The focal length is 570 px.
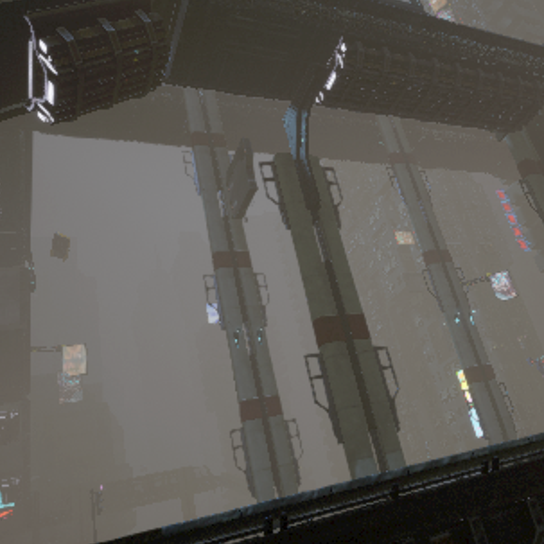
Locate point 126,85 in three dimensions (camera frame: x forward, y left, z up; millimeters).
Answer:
(20747, 4720, 6404)

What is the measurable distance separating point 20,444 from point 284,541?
8853 centimetres

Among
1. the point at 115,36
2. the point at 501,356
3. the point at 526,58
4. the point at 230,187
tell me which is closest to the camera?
the point at 115,36

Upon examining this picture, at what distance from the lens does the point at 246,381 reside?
3153cm

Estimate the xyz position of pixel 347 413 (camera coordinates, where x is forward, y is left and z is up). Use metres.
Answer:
(20.67, -2.86, -5.10)

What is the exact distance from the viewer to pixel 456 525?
9296 millimetres

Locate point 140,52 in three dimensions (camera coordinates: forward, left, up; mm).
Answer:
(19935, 4094, 7248)

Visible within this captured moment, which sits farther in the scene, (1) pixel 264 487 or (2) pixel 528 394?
(2) pixel 528 394

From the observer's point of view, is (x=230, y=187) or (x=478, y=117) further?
(x=230, y=187)

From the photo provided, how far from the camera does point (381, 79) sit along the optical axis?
77.4 feet

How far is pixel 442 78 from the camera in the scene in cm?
2446

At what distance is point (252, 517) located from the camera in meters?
9.11

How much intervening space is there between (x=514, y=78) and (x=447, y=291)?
16.8 metres

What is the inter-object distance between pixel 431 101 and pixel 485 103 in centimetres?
304

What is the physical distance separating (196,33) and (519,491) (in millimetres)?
18976

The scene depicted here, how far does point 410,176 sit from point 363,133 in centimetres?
690

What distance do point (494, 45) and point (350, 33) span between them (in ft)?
25.6

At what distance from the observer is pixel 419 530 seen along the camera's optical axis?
9.27 metres

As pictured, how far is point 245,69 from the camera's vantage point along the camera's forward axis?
2376 cm

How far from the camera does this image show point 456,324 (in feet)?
125

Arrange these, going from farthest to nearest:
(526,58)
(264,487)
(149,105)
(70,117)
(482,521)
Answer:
(149,105) → (264,487) → (526,58) → (70,117) → (482,521)

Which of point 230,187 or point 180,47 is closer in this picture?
point 180,47

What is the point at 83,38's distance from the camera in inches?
728
